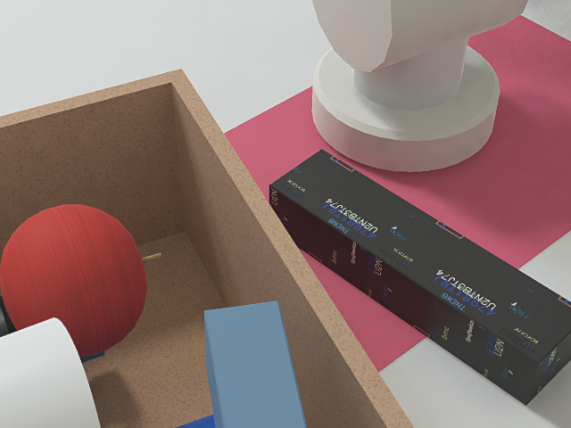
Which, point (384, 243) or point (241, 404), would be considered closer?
point (241, 404)

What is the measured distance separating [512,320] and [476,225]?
0.116 m

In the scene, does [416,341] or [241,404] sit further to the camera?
[416,341]

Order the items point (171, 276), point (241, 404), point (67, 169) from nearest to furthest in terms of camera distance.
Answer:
point (241, 404) → point (67, 169) → point (171, 276)

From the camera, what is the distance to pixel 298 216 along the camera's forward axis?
23.84 inches

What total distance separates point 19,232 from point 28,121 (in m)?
0.101

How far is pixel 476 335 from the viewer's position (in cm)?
54.0

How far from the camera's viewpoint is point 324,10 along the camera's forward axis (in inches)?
25.69

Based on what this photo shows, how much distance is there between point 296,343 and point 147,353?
4.84 inches

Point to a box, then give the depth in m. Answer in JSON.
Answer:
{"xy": [429, 275], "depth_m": 0.558}

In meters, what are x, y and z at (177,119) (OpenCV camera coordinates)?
(-0.061, -0.054, 0.562)

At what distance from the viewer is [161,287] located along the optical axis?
59.6 cm

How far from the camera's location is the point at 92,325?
43.3cm

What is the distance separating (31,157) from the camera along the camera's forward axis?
541 millimetres

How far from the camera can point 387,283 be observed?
1.885 feet

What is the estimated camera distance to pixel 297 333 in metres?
0.465

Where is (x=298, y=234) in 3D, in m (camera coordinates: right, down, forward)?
(0.008, 0.012, 0.616)

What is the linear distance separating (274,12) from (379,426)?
0.491 meters
